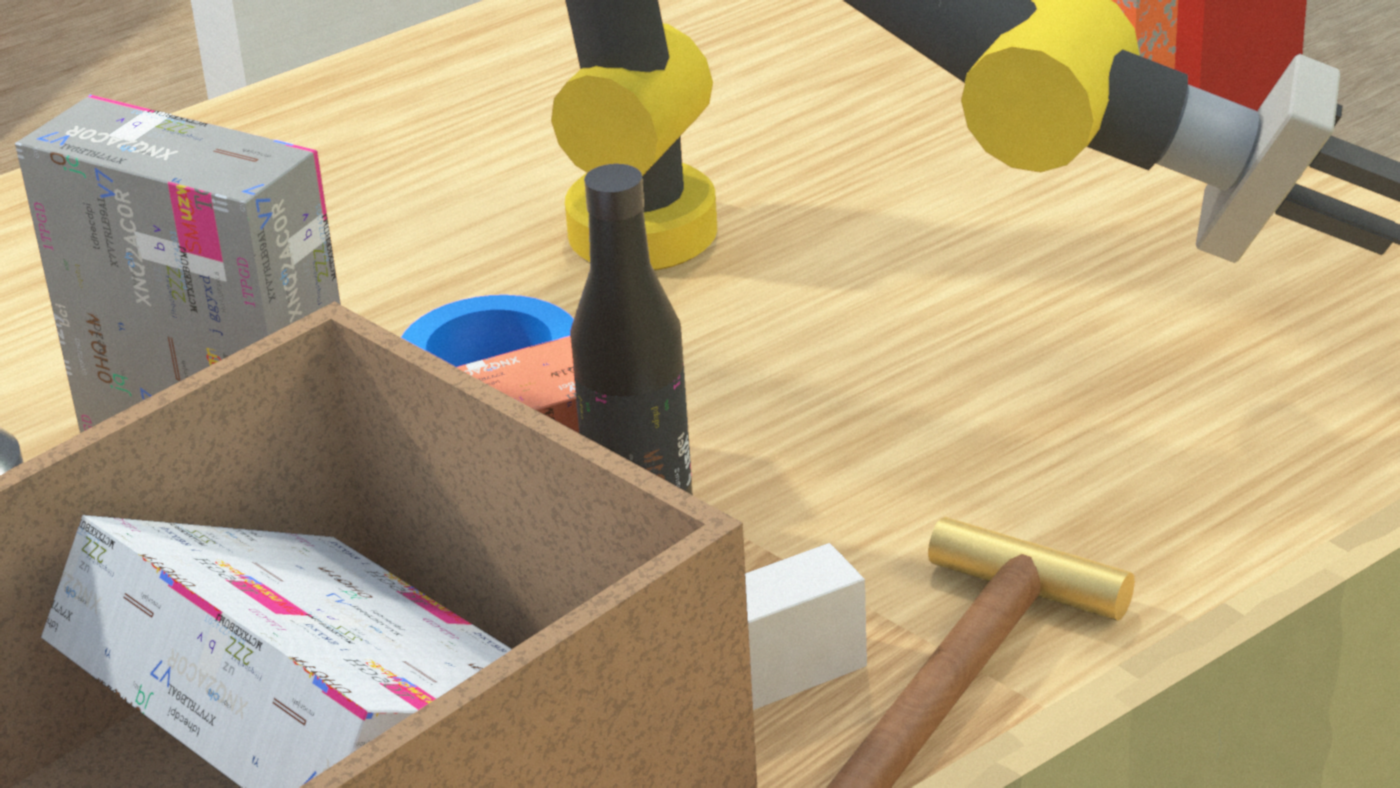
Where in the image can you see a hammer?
(978, 634)

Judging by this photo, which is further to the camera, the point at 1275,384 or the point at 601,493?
the point at 1275,384

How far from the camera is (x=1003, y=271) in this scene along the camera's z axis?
1.71 meters

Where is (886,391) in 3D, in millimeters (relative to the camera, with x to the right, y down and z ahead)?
(113, -2, 1599)

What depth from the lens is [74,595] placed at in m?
1.27

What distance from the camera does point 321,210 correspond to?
4.744ft

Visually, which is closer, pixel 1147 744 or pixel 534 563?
pixel 1147 744

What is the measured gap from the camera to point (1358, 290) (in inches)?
65.55

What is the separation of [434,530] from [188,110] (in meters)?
0.68

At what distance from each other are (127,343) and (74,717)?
0.24 metres

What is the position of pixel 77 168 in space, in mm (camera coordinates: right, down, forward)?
(-340, -123, 1439)

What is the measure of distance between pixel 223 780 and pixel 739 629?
0.29 meters

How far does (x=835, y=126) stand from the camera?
1.89 meters

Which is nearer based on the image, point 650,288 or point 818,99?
point 650,288

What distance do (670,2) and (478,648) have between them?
889 mm

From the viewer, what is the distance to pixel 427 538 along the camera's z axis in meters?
1.40

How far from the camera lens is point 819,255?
173.6 cm

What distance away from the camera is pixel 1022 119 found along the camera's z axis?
4.771 ft
